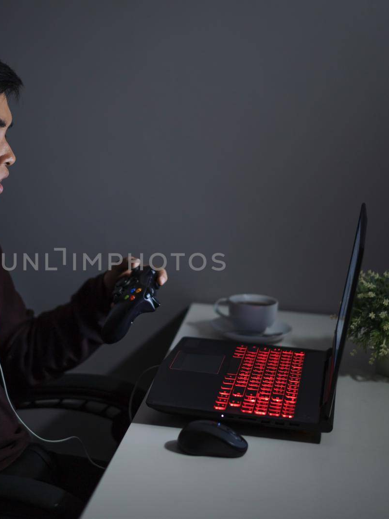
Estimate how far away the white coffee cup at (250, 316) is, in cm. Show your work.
Edge pixels: (214, 308), (278, 308)
Actual size ≈ 13.9 cm
Size in the image = 278 - 214 = 64 px
Focal length ≈ 580 px
Depth = focal length · actual size / size in the image = 580 · 13.9 / 64 = 126.0 cm
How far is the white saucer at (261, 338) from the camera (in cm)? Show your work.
Edge pixels: (211, 326), (291, 330)
Actual size ≈ 17.6 cm
Size in the image = √((291 - 211)² + (330 - 326)²) = 80 px
Depth = focal length · actual size / size in the image = 580 · 17.6 / 80 = 127.6 cm
